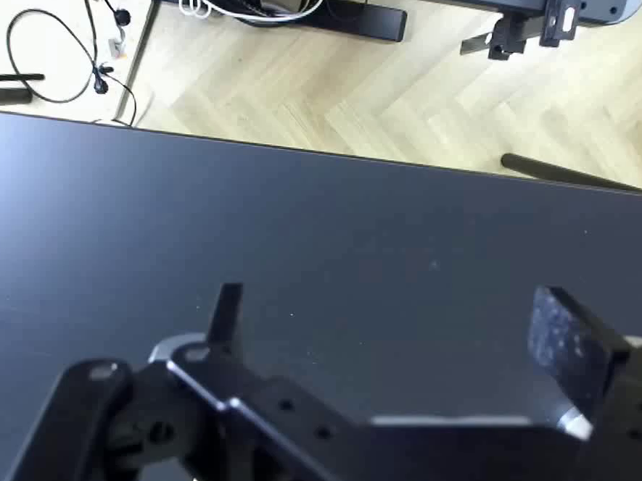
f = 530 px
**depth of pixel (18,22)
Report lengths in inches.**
54.1 in

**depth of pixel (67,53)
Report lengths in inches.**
55.0 in

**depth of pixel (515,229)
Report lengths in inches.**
27.1 in

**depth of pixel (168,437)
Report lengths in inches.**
4.4 in

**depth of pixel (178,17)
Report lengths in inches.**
53.9 in

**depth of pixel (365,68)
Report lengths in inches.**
55.9 in

